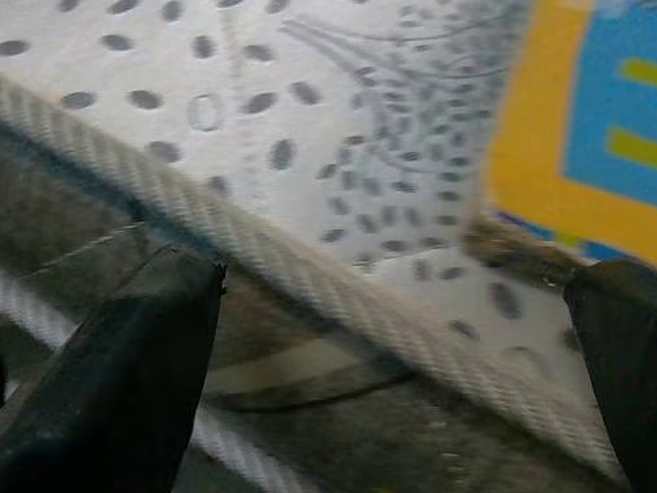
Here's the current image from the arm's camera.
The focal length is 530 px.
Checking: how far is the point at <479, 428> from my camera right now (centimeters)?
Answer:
10.7 cm
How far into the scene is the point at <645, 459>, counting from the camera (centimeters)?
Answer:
7.6 cm
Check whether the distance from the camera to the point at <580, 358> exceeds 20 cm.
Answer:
no
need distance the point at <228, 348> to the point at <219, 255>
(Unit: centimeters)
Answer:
2.3 cm
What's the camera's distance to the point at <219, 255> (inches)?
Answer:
4.8 in
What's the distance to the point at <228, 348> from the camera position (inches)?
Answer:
5.0 in
